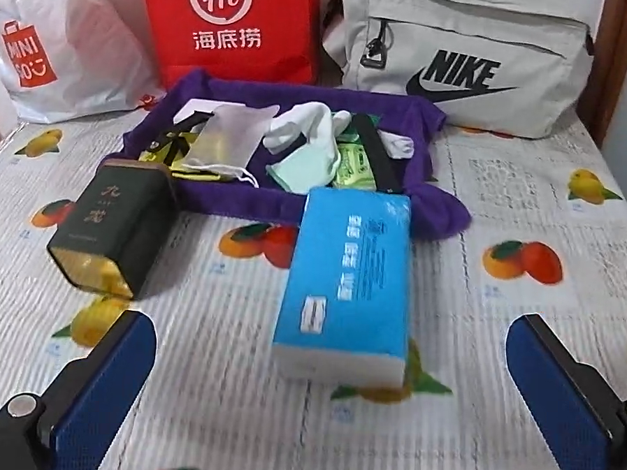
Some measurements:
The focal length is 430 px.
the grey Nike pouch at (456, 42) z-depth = 48.8 centimeters
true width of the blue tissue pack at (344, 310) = 8.4 centimeters
